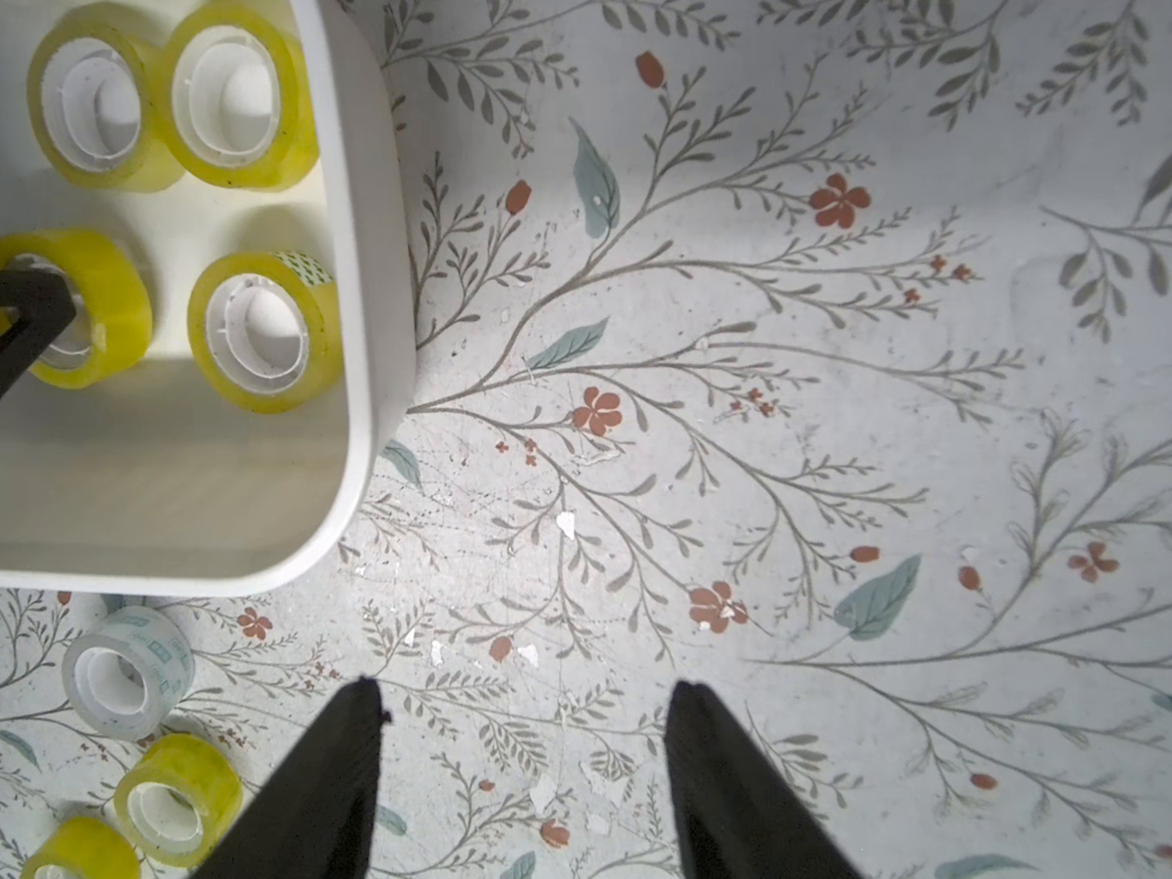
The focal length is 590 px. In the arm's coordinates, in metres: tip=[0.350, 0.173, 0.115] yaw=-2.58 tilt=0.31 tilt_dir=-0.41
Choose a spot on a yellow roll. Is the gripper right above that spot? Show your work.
Yellow roll: at (263, 316)
Spot straight below the gripper: (593, 473)
Error right in the image ≈ -0.115 m
Error up in the image ≈ 0.048 m
Image right, in the arm's axes = (cos(yaw), sin(yaw)) = (cos(-2.58), sin(-2.58)) = (-0.846, -0.533)
Image up, in the arm's axes = (-sin(yaw), cos(yaw)) = (0.533, -0.846)
Move = error right · image right + error up · image up = -0.115 · (-0.846, -0.533) + 0.048 · (0.533, -0.846) = (0.123, 0.021) m
Goal = tip + move = (0.350, 0.173) + (0.123, 0.021) = (0.473, 0.194) m
Length of the move = √(0.123² + 0.021²) = 0.125 m
Lined up (within 0.02 m)? 0.125 ≥ 0.02, so no
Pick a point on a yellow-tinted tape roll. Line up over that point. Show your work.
Yellow-tinted tape roll: at (182, 788)
Spot straight below the gripper: (593, 473)
Error right in the image ≈ -0.167 m
Error up in the image ≈ -0.138 m
Image right, in the arm's axes = (cos(yaw), sin(yaw)) = (cos(-2.58), sin(-2.58)) = (-0.846, -0.533)
Image up, in the arm's axes = (-sin(yaw), cos(yaw)) = (0.533, -0.846)
Move = error right · image right + error up · image up = -0.167 · (-0.846, -0.533) + (-0.138) · (0.533, -0.846) = (0.068, 0.206) m
Goal = tip + move = (0.350, 0.173) + (0.068, 0.206) = (0.418, 0.379) m
Length of the move = √(0.068² + 0.206²) = 0.217 m
Lined up to begin with (within 0.02 m)? 0.217 ≥ 0.02, so no
